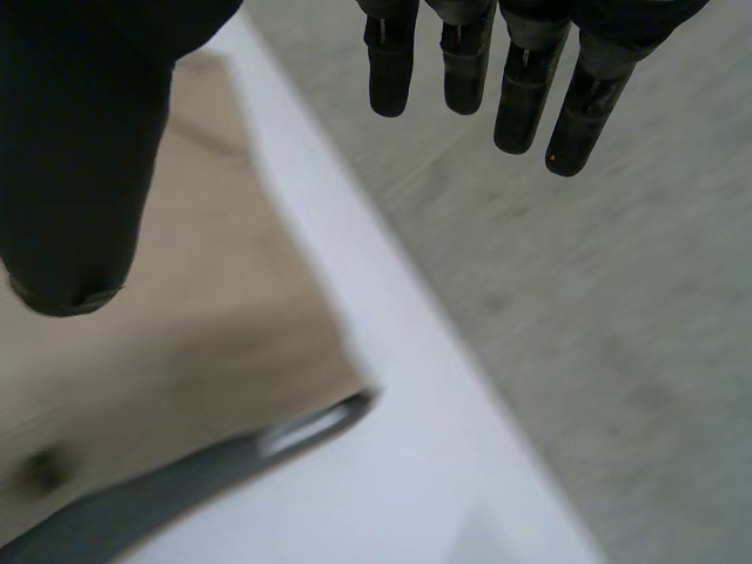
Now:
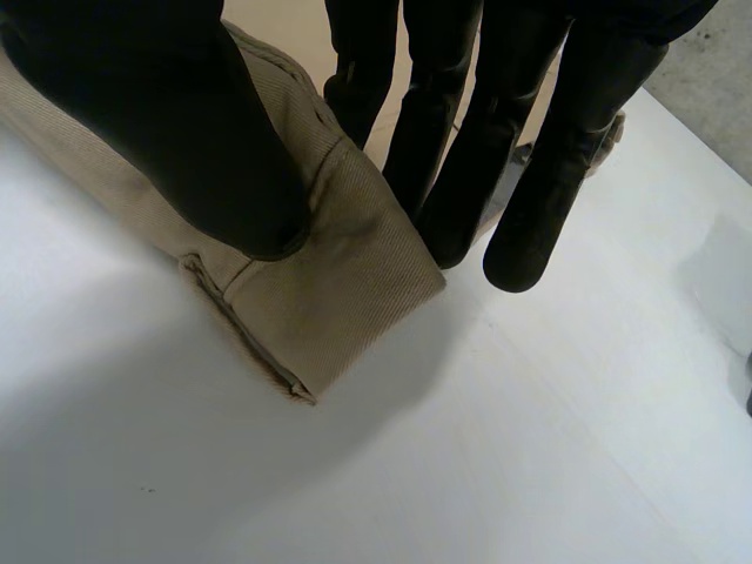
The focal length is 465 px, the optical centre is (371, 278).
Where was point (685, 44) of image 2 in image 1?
[472, 307]
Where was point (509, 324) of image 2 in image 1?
out of view
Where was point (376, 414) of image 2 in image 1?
out of view
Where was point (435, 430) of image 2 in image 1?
out of view
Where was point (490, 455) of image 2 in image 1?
out of view
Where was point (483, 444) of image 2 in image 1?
out of view
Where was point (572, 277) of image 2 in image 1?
out of view
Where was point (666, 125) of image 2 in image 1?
[445, 384]
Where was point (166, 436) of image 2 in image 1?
out of view
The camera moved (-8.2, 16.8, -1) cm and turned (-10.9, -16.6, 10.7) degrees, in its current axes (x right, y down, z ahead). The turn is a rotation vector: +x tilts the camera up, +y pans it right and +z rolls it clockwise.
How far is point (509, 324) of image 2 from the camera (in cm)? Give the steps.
Match in image 1: out of view, so can't triangulate
Depth ≈ 20.2 cm
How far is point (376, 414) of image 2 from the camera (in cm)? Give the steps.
Match in image 1: out of view, so can't triangulate
Depth ≈ 14.8 cm
